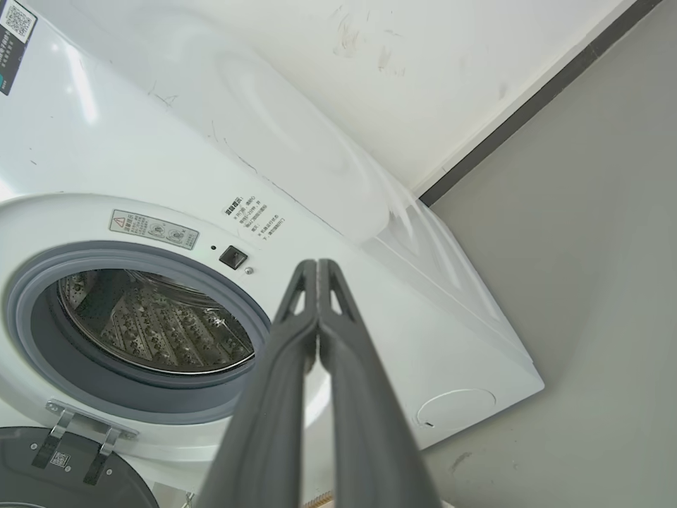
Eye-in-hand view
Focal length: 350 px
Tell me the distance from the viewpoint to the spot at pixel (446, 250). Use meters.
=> around 0.68 m
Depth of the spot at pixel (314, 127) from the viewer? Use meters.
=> around 0.59 m
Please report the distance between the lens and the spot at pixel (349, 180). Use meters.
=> around 0.51 m
